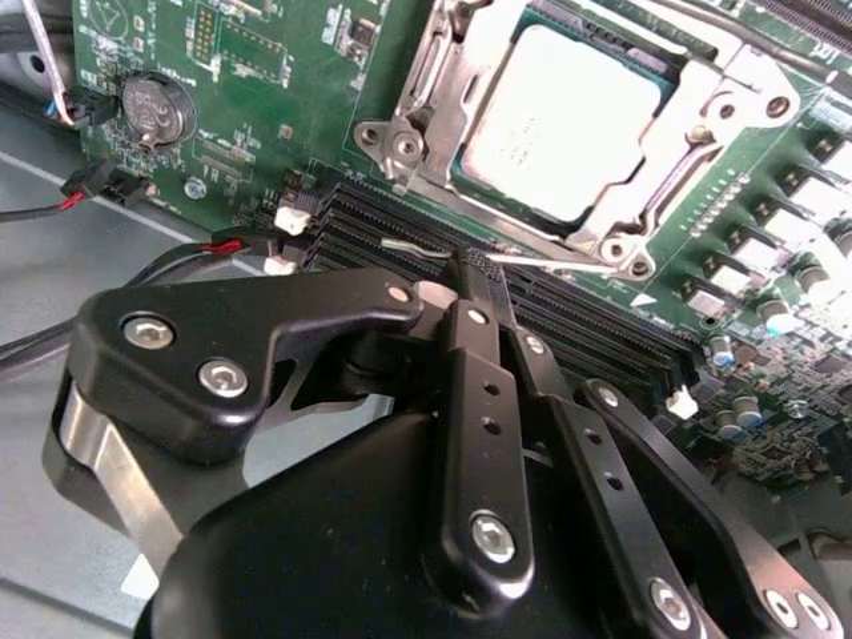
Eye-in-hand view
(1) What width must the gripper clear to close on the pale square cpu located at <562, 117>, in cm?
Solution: 4.3 cm
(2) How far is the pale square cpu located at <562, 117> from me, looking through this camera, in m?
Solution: 0.136 m
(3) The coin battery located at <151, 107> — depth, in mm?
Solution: 162 mm
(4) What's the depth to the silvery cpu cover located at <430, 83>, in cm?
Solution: 13.9 cm
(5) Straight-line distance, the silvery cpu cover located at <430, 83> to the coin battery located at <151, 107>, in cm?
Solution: 9.0 cm
